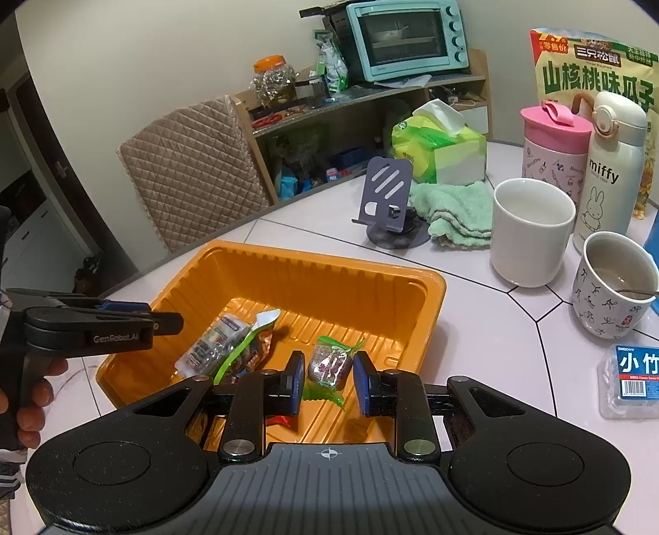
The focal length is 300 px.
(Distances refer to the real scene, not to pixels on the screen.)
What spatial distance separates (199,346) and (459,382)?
0.28 meters

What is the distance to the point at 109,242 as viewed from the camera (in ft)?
8.42

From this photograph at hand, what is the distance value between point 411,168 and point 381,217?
67mm

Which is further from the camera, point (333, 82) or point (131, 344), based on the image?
point (333, 82)

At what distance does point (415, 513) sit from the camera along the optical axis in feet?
0.13

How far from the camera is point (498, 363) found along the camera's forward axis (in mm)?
229

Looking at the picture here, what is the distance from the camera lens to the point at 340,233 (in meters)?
0.41

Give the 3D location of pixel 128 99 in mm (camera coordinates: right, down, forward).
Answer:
(-789, -729, 858)

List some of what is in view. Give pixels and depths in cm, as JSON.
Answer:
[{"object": "grey phone stand", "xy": [387, 206], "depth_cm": 33.8}, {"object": "green-wrapped candy", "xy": [330, 366], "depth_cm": 13.8}, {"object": "white-and-green sachet", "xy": [247, 342], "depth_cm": 27.3}, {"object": "green towel", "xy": [457, 214], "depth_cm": 32.5}, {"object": "tissue pack", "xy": [441, 152], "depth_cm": 37.6}, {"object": "orange tray", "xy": [330, 264], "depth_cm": 26.7}]

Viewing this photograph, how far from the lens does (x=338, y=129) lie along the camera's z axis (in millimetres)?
1221

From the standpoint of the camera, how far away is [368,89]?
0.91 m

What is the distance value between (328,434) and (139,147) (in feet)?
3.47

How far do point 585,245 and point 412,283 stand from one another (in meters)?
0.17

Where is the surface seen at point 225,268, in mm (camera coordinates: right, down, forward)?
(-123, -19, 354)

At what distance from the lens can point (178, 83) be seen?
898mm

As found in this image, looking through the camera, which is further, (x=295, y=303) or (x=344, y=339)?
(x=295, y=303)

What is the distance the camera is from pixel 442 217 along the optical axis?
0.33 meters

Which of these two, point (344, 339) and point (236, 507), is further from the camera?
point (344, 339)
